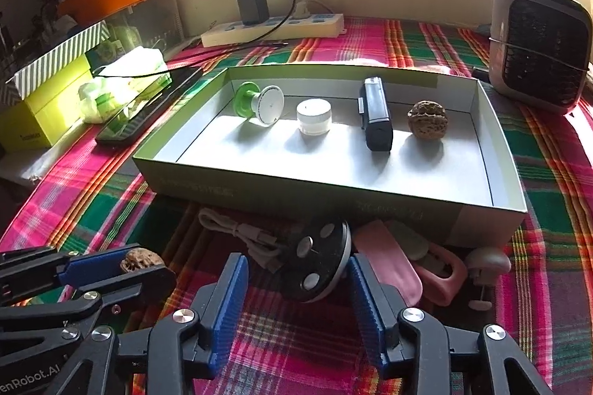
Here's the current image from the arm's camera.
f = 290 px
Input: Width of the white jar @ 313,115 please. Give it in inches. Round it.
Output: 1 in
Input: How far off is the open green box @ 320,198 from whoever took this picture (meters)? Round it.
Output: 0.14 m
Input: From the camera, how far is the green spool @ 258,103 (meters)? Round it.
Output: 0.22 m
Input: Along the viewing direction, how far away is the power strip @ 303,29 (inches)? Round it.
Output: 16 in
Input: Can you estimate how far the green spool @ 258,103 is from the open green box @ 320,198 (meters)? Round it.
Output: 0.11 m
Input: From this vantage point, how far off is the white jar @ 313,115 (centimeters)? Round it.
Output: 20 cm
